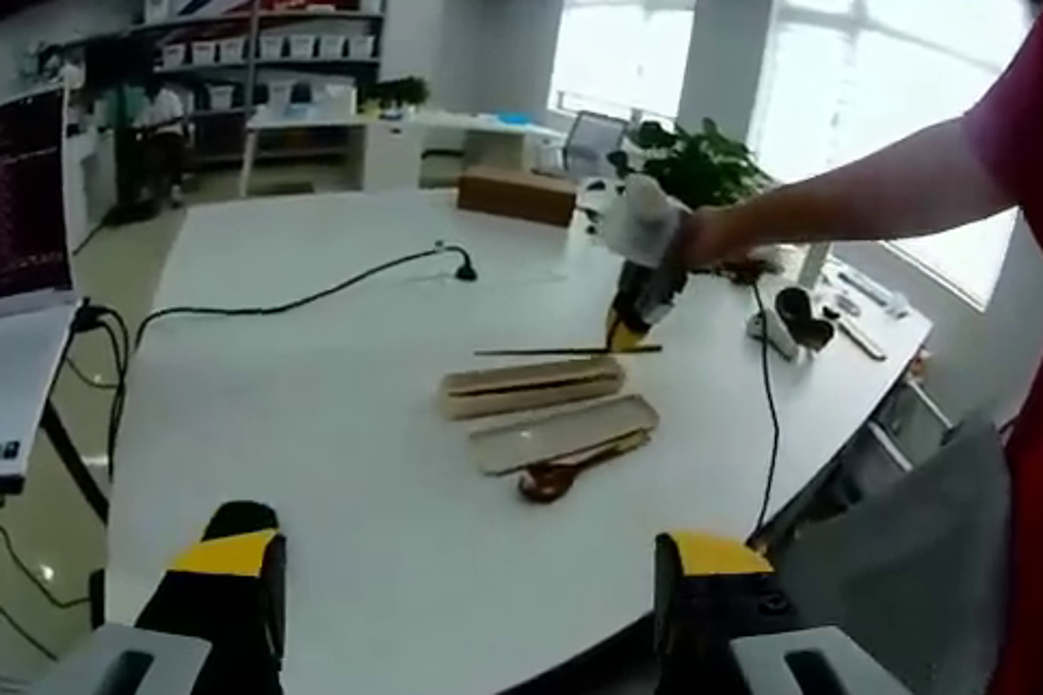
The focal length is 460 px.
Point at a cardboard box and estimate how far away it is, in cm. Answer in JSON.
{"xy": [500, 193], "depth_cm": 115.5}
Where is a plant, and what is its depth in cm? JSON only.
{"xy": [704, 167], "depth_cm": 104.3}
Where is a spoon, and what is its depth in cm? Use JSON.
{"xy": [544, 481], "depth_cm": 41.3}
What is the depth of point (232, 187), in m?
4.109
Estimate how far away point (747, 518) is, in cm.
40.3
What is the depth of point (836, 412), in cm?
59.1
